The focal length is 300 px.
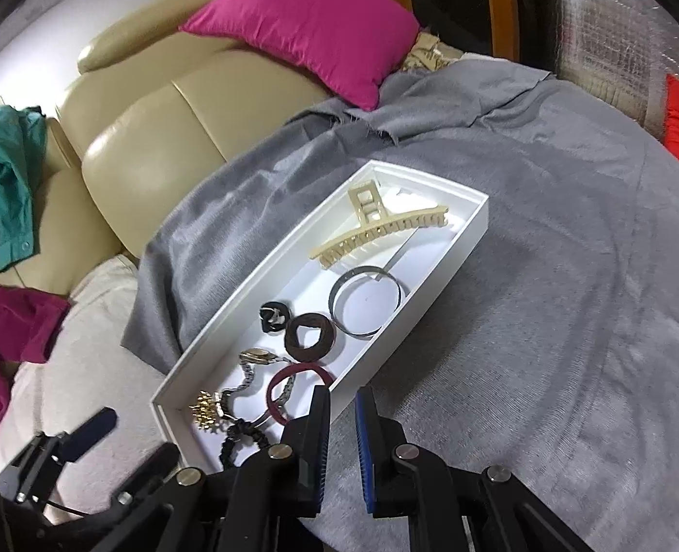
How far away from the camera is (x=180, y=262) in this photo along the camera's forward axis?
373 millimetres

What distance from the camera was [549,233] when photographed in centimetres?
25.5

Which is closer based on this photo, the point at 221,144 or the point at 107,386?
the point at 107,386

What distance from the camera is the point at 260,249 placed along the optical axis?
0.328 metres

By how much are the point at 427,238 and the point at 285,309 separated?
5.68 inches

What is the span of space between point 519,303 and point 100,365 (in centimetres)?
48.8

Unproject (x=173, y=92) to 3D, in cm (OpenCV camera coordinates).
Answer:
(-28.8, -34.0, 39.7)

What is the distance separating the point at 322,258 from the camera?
0.273 metres

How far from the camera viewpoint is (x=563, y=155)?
0.355m

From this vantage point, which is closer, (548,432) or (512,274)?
(548,432)

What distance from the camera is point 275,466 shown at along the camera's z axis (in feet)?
0.216

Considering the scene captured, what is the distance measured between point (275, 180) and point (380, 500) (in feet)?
1.386

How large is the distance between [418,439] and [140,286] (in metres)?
0.409

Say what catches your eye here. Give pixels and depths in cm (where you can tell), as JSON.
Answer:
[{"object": "teal garment", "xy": [0, 168]}, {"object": "grey metal bangle", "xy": [365, 299]}, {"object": "beige leather sofa", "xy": [148, 134], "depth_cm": 39.2}, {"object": "small black scrunchie", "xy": [271, 316], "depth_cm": 25.7}, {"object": "dark brown hair tie", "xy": [309, 337]}, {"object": "magenta cushion", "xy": [305, 27]}]

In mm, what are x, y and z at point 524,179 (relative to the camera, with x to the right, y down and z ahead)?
(230, -130, 312)

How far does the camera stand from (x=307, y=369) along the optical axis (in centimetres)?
22.2

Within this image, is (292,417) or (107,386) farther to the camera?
(107,386)

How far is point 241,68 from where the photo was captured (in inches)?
16.79
